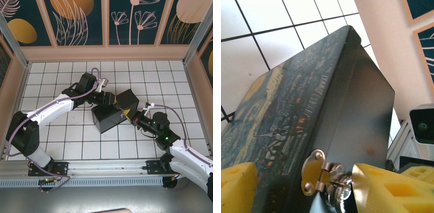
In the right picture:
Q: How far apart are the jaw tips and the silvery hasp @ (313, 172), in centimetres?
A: Roughly 0.6 centimetres.
